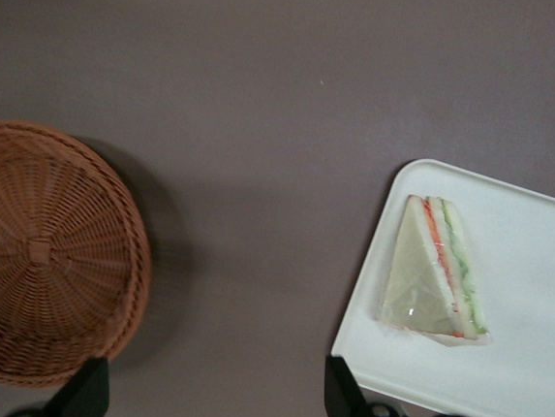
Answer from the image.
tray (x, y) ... (527,361)
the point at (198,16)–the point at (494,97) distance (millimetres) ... 321
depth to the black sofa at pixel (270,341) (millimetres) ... No black sofa visible
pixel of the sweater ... No sweater in this image
